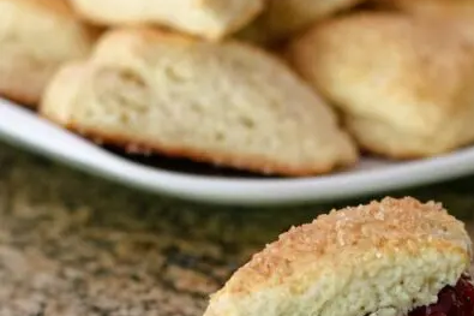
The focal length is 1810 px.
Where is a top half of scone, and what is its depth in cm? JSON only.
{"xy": [336, 278], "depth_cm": 40.8}
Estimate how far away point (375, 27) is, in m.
0.547
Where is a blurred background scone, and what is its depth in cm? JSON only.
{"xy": [199, 103], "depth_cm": 51.5}
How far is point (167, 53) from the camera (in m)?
0.519
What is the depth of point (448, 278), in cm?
42.2
